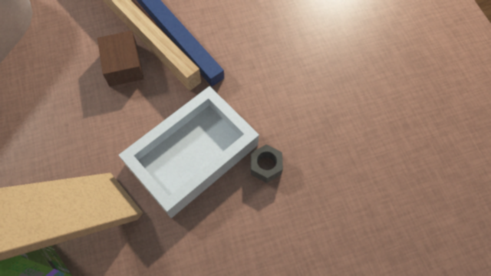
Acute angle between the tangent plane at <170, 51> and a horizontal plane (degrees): 0
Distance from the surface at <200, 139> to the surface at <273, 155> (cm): 6.3
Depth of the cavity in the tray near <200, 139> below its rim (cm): 1.3
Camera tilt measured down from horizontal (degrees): 65
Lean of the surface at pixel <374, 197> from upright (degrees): 90
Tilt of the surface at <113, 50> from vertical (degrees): 90
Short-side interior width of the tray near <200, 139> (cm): 4.6
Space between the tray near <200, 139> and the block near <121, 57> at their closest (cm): 5.7
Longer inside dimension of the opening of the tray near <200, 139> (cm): 7.9
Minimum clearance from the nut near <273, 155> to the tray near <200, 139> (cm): 0.5
